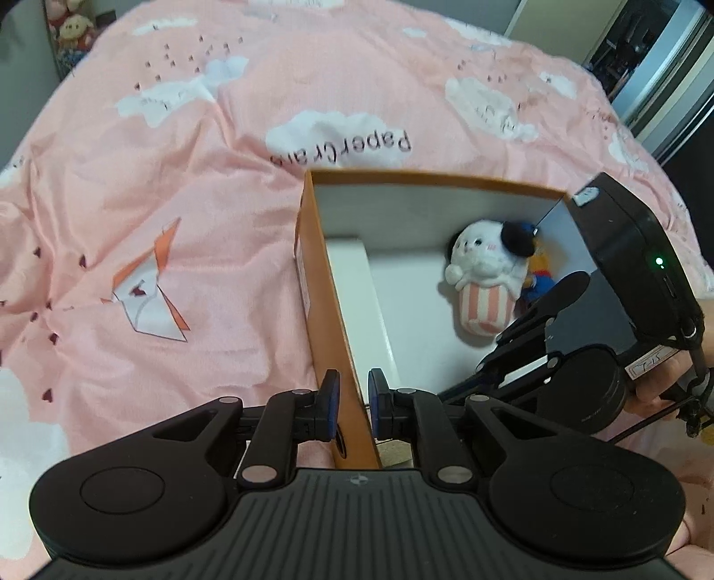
the point at (416,180) depth (meters): 0.260
the point at (116,117) distance from lens (meters): 0.310
range the point at (565,130) to the point at (116,154) (meters): 0.828
the point at (191,301) depth estimate (meters): 0.246
the point at (116,154) range from camera (meters): 0.274
the point at (565,130) distance from viewpoint (meters): 0.576
the point at (582,81) camera distance (meters): 0.758
